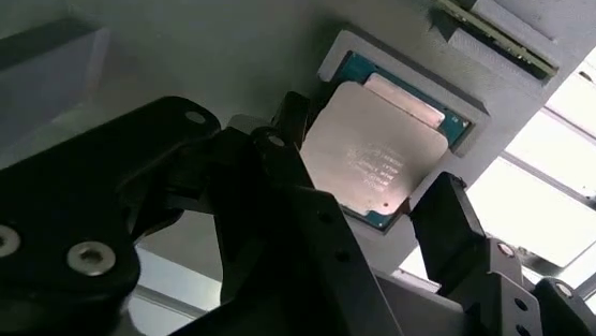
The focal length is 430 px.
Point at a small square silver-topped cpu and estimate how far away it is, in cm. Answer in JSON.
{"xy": [370, 149], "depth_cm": 14.5}
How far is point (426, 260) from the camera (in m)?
0.13
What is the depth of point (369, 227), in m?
0.17
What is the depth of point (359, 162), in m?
0.15
